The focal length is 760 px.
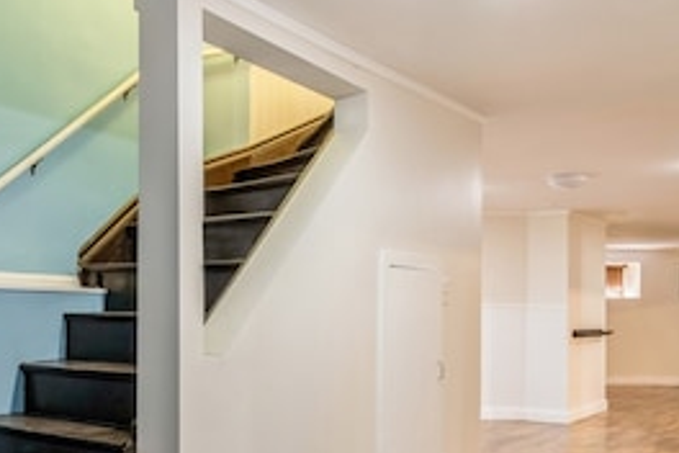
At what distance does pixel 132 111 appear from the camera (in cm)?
404

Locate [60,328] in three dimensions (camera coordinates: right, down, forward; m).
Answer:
(-1.28, 0.45, 3.28)

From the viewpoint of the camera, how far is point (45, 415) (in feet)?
9.79

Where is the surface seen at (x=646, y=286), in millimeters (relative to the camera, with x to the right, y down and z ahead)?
(4884, 1128, 14237)

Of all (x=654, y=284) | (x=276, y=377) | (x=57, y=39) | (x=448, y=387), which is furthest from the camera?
(x=654, y=284)

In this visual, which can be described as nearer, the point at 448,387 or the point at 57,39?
the point at 57,39

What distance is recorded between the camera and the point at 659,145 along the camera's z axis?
229 inches

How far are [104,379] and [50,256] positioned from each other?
2.78 ft

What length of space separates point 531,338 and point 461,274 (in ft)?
15.9

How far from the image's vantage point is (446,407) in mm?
4267

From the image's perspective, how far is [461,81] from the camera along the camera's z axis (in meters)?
4.11

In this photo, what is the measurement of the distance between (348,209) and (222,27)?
40.3 inches

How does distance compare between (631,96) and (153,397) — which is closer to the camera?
(153,397)

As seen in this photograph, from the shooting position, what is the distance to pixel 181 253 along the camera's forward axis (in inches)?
97.9

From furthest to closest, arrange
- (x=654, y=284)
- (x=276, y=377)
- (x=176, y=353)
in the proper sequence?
1. (x=654, y=284)
2. (x=276, y=377)
3. (x=176, y=353)

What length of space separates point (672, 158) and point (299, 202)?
3.84 meters

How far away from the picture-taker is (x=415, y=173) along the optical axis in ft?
13.4

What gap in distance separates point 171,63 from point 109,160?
144cm

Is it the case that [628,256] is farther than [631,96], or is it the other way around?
[628,256]

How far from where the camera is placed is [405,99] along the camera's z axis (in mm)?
4028

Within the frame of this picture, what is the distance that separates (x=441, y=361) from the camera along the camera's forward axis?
13.8 feet

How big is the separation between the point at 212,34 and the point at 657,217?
802 centimetres

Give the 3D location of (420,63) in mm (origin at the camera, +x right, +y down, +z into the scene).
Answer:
(319, -717, 3789)
